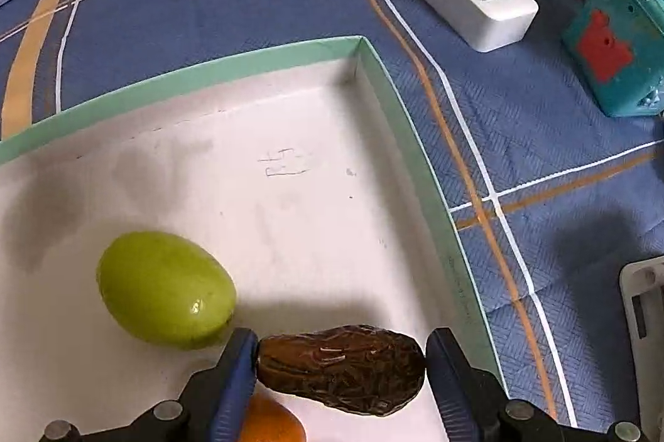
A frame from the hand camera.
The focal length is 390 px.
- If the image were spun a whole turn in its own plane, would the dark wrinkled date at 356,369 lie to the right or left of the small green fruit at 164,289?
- Right
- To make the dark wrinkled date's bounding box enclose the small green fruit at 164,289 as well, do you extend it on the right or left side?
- Left
